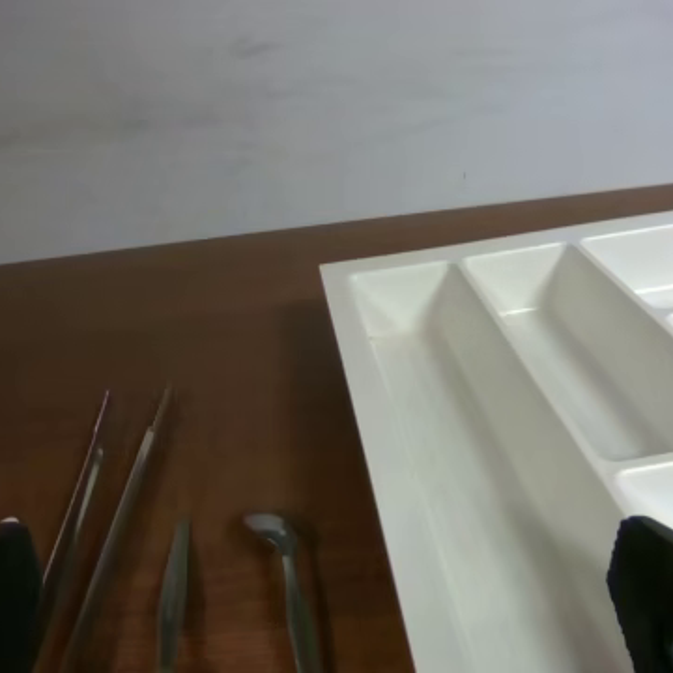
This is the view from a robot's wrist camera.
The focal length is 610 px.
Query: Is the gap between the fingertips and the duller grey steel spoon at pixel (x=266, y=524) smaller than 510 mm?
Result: Yep
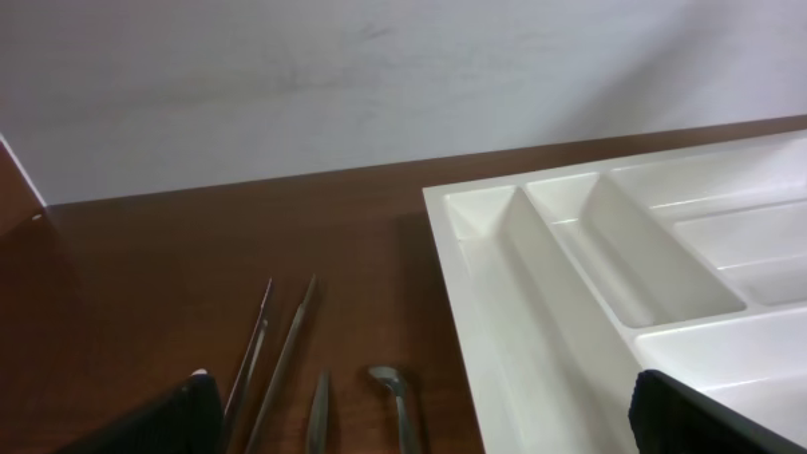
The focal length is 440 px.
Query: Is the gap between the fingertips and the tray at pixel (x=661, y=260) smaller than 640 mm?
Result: Yep
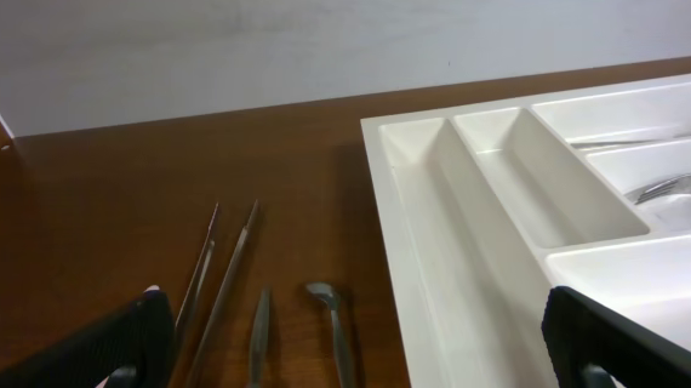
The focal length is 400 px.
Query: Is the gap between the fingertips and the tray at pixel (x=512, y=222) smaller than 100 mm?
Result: Nope
